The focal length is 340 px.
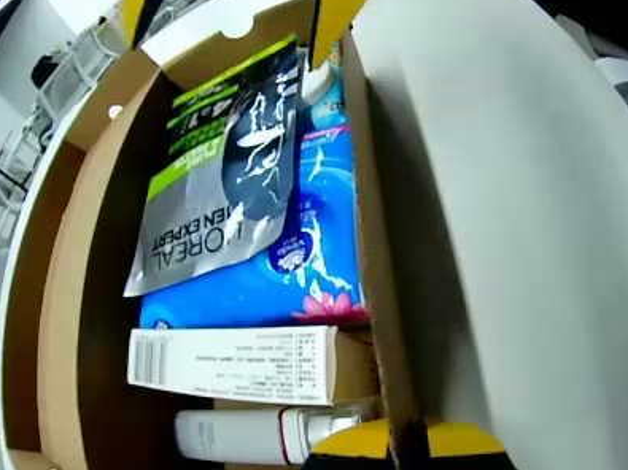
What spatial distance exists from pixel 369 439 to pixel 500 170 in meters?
0.171

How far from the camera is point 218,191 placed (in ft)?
0.550

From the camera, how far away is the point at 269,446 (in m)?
0.138

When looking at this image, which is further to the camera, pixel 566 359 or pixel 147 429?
pixel 147 429

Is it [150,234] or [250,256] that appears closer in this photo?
[250,256]

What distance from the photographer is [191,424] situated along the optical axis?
0.522 feet

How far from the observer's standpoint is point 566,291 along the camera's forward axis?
13.6 cm

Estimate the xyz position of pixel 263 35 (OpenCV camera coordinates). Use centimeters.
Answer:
(-4.8, -15.1, 22.3)

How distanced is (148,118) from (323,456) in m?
0.246

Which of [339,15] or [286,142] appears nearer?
[339,15]

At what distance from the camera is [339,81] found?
0.192 m

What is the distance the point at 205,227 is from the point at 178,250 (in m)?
0.021

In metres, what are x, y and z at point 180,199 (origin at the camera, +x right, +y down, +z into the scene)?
(-0.077, -0.021, 0.181)

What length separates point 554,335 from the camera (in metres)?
0.131

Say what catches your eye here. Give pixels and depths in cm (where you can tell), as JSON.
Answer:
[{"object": "blue pack", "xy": [298, 262], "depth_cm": 13.8}, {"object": "white carton", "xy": [242, 362], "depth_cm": 12.3}, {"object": "open cardboard shoe box", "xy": [72, 286]}, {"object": "white tube", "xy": [251, 434], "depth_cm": 14.4}, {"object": "white table", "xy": [554, 238], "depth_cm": 15.0}]

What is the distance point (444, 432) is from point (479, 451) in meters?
0.015

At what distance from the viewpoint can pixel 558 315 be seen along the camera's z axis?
0.134m

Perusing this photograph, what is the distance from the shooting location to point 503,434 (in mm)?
122
